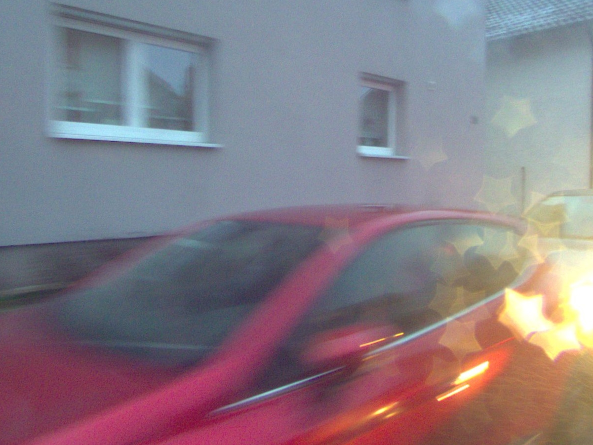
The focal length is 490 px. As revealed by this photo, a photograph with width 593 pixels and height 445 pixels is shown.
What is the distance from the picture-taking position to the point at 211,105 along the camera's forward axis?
6203 mm

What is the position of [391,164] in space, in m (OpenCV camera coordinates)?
(1.62, -0.96, 8.40)

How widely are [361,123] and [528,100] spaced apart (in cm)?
889

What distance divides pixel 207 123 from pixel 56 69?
1885 mm

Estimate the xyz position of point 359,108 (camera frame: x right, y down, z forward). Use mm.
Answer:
(1097, -1932, 8572)

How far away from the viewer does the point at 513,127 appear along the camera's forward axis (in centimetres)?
1471

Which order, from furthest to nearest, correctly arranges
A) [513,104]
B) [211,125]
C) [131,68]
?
[513,104], [211,125], [131,68]

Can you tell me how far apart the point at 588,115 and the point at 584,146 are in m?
0.82

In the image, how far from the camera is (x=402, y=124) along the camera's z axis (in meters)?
8.68

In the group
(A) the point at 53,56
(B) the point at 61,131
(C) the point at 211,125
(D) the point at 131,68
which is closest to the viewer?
(A) the point at 53,56

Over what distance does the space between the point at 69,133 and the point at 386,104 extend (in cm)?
574

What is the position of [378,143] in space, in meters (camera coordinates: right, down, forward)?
(1.44, -1.33, 8.63)

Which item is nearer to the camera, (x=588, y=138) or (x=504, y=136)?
(x=588, y=138)

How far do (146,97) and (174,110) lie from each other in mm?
428

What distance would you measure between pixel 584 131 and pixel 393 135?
24.7 ft

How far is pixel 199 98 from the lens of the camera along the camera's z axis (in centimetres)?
616

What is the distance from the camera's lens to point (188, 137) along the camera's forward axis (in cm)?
609

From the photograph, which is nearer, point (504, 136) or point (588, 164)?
point (588, 164)

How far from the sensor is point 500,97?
1530cm

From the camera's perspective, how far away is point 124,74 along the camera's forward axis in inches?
219

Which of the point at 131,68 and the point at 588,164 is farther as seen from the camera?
the point at 588,164

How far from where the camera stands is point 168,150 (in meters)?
5.68

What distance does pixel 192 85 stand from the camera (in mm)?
6311
